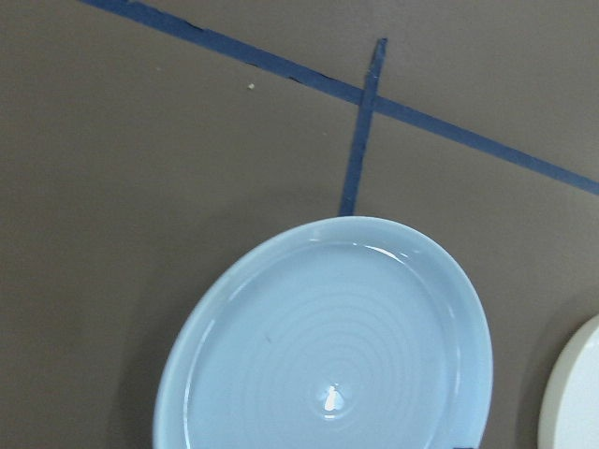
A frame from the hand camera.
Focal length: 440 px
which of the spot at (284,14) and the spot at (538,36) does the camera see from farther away the spot at (538,36)
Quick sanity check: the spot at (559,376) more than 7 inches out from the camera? yes
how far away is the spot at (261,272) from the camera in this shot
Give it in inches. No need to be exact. 8 inches
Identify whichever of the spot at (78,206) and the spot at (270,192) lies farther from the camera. the spot at (270,192)
